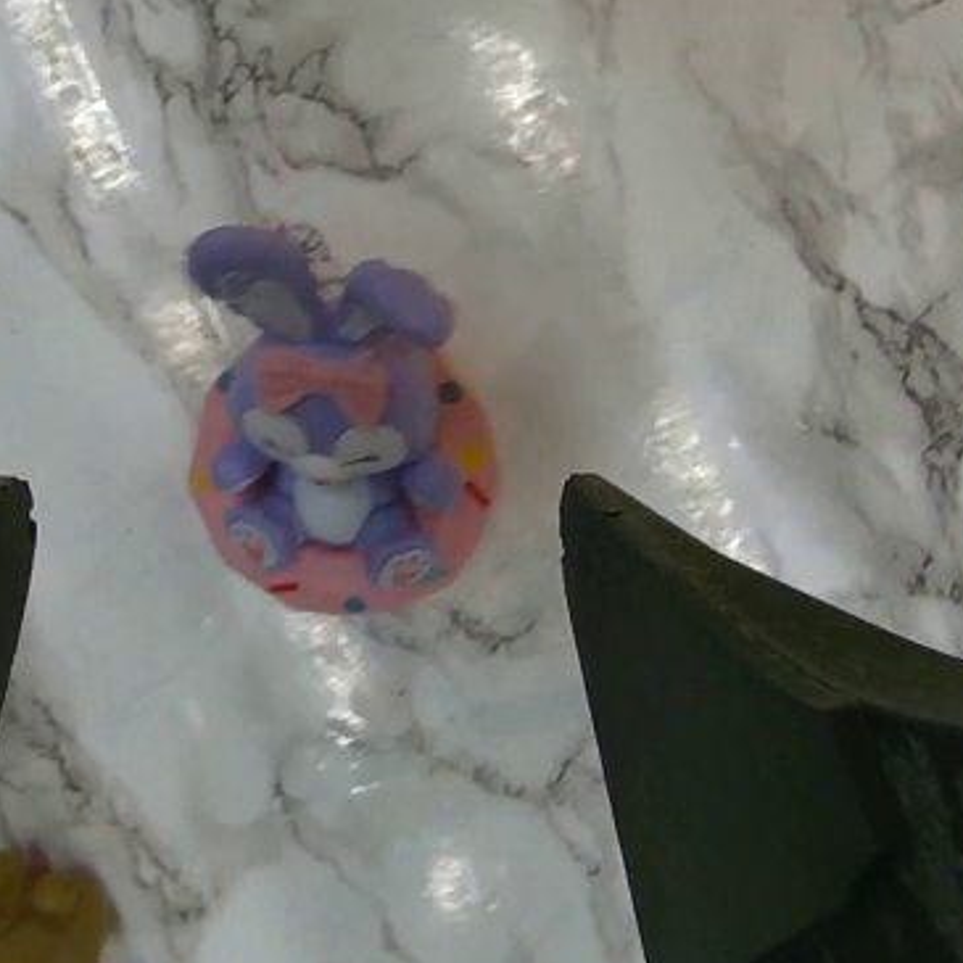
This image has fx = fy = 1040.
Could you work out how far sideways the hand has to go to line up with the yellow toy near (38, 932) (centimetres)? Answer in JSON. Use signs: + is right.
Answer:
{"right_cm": -5.7}
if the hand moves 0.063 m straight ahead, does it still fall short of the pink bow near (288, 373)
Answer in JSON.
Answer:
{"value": false}
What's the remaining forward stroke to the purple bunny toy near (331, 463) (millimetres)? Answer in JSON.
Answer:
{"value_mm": 23}
